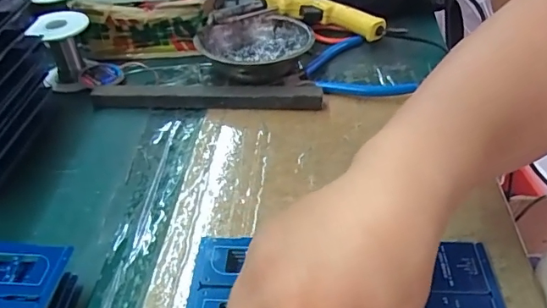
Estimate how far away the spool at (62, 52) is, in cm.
52.2
